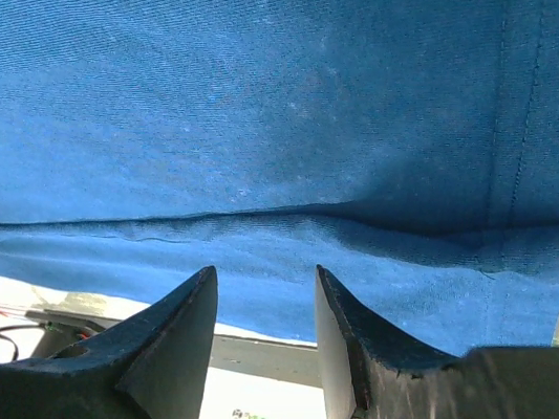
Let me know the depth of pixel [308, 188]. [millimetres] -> about 148 millimetres
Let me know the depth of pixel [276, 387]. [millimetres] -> about 514 millimetres
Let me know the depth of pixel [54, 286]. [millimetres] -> about 378 millimetres
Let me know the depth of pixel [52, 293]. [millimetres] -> about 473 millimetres
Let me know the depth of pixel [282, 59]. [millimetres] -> about 106 millimetres
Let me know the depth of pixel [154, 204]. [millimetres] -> about 196 millimetres
